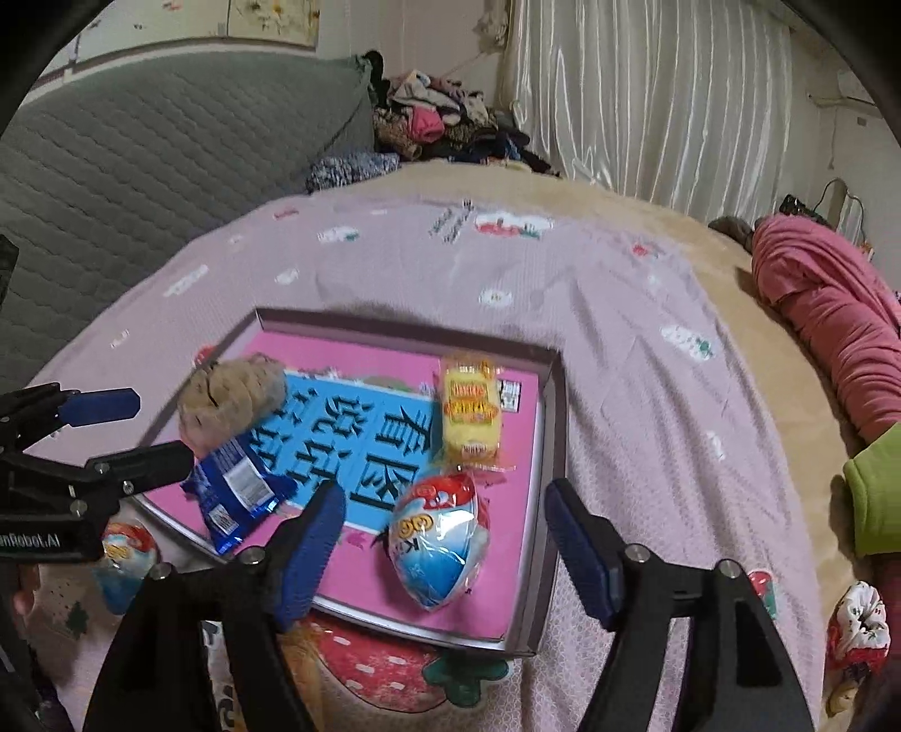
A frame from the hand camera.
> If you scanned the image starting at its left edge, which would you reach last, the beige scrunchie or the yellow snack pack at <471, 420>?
The yellow snack pack
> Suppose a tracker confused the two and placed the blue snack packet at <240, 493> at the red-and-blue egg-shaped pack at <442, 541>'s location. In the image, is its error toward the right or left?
Right
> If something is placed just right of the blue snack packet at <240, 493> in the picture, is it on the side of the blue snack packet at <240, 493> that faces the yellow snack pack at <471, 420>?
Yes
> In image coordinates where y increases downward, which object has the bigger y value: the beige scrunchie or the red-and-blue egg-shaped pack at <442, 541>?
The red-and-blue egg-shaped pack
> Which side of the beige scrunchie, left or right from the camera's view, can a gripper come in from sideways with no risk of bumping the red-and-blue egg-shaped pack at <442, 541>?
Left
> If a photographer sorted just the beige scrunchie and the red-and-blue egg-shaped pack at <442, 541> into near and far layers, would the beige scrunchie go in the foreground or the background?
The background
